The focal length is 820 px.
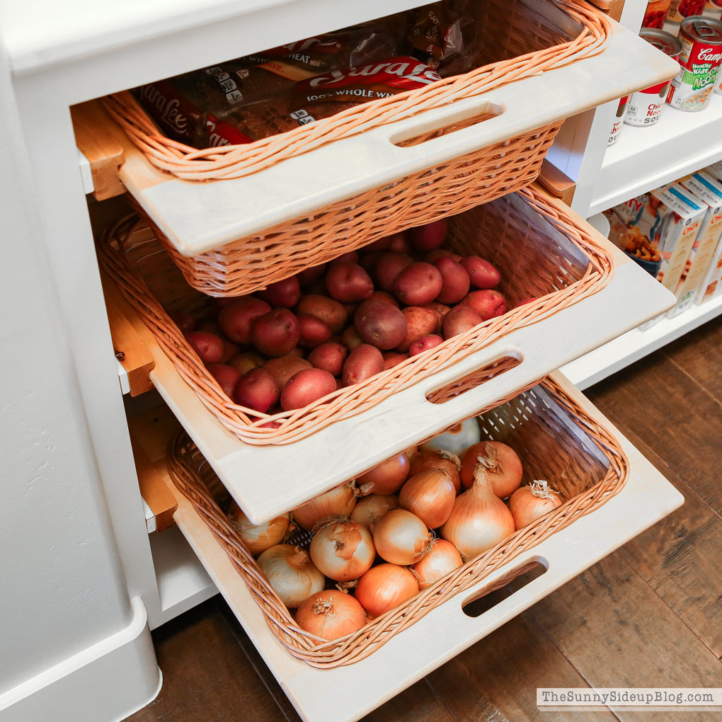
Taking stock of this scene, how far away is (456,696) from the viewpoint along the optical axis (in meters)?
1.10

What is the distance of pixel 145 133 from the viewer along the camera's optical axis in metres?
0.60

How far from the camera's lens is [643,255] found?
4.47 ft

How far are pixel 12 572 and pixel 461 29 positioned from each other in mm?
728

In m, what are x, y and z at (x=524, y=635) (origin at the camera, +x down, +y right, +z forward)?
(0.39, 0.23, 1.16)

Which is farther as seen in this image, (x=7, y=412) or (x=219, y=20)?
(x=7, y=412)

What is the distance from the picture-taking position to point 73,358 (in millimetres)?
676

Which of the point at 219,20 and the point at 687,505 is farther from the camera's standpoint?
the point at 687,505

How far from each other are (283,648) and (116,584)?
0.21 m

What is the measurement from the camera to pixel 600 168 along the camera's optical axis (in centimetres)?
102

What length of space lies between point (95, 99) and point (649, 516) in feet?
2.27

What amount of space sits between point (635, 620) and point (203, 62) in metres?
0.98

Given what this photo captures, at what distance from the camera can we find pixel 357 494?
992 mm

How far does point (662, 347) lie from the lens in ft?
4.98

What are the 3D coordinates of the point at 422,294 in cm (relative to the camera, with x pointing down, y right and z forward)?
(-8, 7, 93)

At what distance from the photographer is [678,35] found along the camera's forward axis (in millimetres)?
1123

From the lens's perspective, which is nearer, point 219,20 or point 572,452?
point 219,20

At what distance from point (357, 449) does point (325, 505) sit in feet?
1.10

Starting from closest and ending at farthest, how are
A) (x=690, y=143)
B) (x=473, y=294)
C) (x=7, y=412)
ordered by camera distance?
(x=7, y=412) → (x=473, y=294) → (x=690, y=143)

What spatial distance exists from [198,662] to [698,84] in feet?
3.44

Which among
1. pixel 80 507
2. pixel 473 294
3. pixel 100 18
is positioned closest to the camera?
pixel 100 18

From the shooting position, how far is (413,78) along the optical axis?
81 cm

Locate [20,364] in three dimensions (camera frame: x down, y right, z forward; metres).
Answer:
(0.00, -0.26, 0.63)
